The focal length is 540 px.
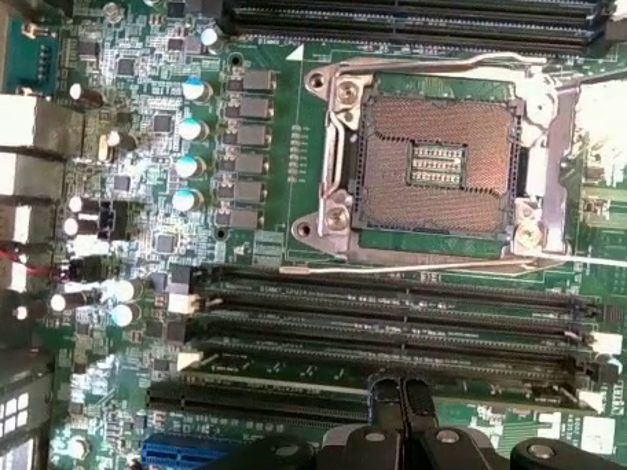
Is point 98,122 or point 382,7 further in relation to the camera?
point 98,122

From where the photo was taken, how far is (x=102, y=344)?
218mm

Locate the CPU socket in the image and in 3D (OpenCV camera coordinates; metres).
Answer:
(439,164), at (0.047, -0.026, 0.197)

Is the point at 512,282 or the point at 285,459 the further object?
the point at 512,282

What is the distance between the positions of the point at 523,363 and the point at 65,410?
0.583 ft

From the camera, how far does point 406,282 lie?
7.79 inches

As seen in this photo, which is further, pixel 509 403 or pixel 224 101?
pixel 224 101

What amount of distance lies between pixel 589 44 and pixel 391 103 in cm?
7.3

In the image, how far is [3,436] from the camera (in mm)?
196

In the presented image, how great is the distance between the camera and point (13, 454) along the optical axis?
0.205 meters

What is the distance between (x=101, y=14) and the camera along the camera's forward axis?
0.218m

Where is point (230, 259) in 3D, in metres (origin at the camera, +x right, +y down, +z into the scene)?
(-0.031, 0.009, 0.210)

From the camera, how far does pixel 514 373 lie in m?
0.191

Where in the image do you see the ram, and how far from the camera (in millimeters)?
(286, 378), 186 millimeters

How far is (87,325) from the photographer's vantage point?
21.9cm

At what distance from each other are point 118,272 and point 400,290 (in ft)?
0.358

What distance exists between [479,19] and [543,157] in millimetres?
56

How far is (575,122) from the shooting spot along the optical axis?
0.180 metres

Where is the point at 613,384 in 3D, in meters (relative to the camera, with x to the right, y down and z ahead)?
(0.110, 0.055, 0.188)
